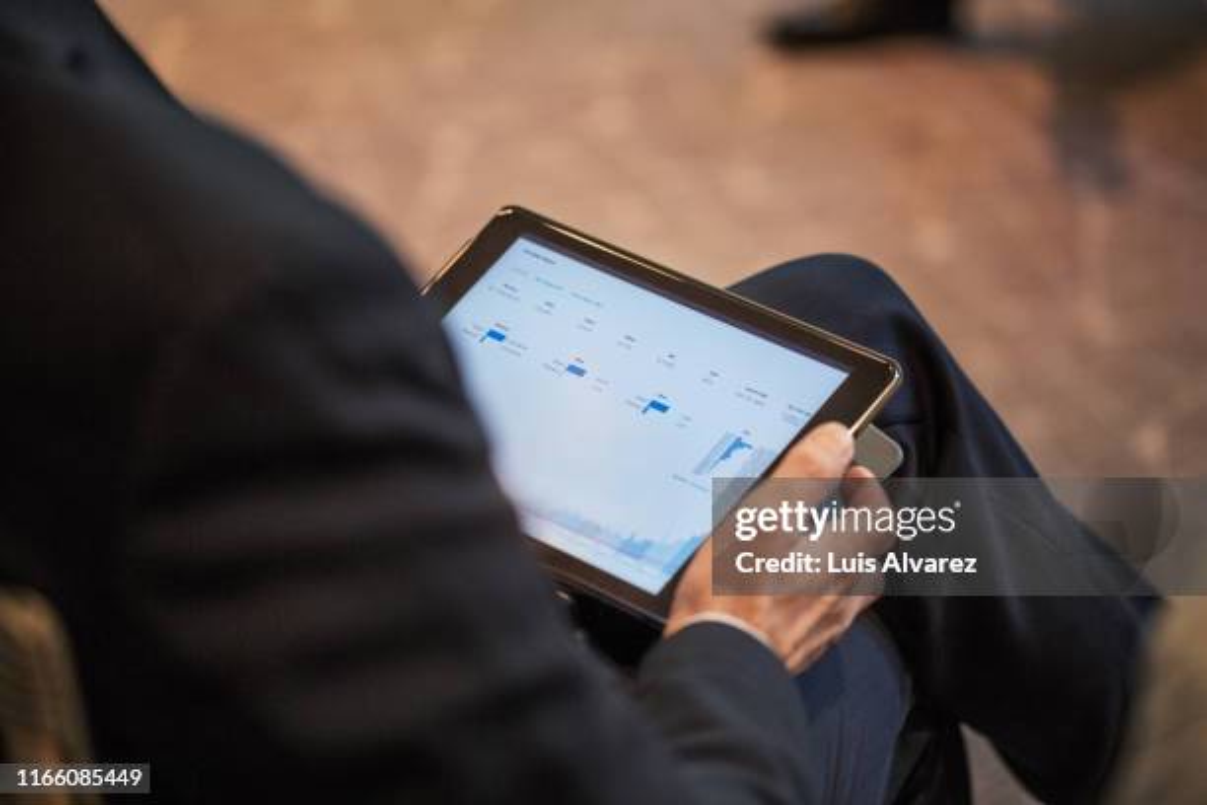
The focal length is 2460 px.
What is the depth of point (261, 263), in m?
0.880
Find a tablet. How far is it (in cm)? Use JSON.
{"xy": [630, 397], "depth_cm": 124.7}
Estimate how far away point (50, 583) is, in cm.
93.2
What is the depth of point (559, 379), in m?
1.256
